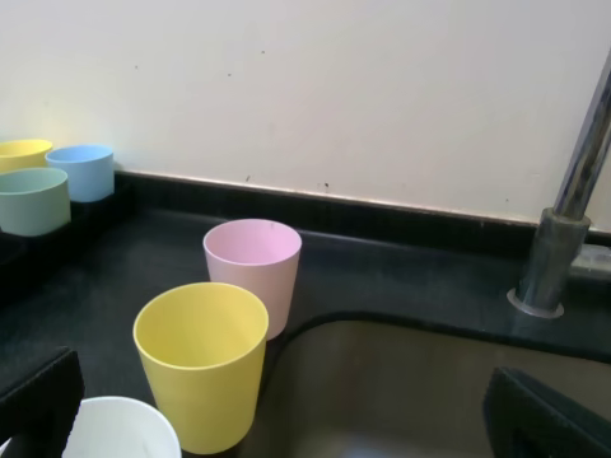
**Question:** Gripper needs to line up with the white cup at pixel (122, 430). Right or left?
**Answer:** Left

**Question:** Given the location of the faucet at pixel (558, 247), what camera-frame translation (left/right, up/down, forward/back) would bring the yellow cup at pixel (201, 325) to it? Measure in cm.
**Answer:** 28.5 cm to the right / 4.8 cm up / 7.6 cm forward

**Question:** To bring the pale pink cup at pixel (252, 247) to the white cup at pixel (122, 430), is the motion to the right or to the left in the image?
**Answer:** Left

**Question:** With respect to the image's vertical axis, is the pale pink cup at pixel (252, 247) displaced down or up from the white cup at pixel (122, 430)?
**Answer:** Up

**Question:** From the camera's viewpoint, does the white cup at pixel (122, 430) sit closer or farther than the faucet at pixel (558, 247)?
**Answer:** Closer

